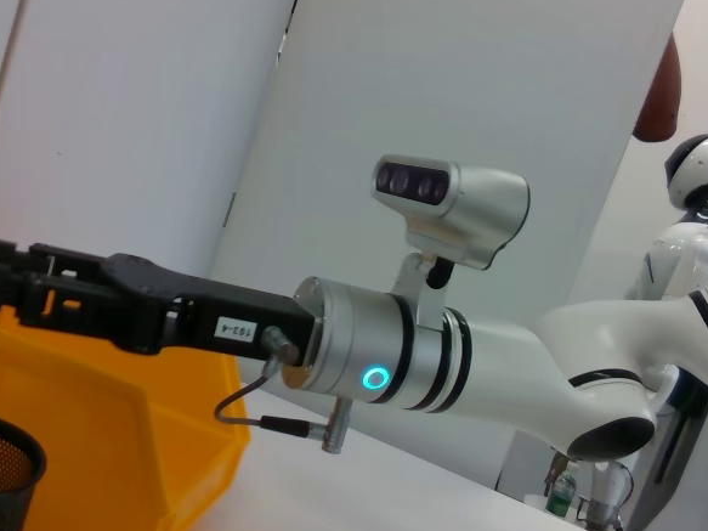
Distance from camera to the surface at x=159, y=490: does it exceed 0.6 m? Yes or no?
No
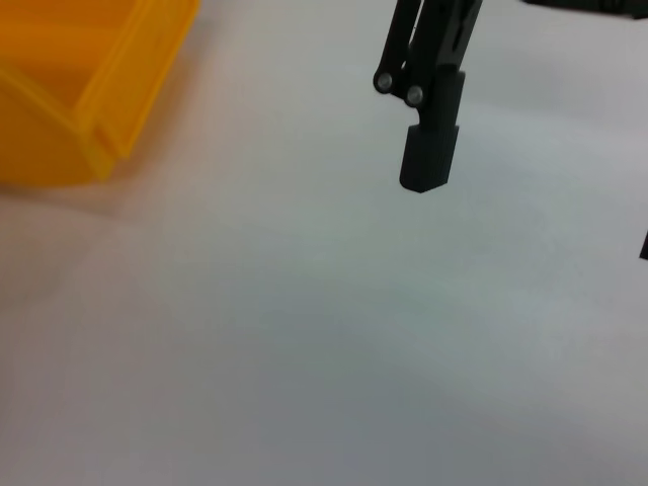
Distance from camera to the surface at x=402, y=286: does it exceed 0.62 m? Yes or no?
No
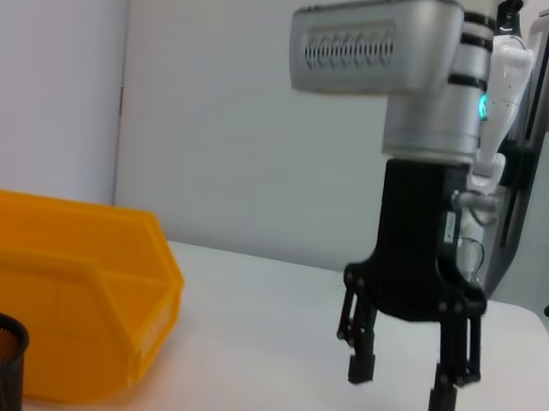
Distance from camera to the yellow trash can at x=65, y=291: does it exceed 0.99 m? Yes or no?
No
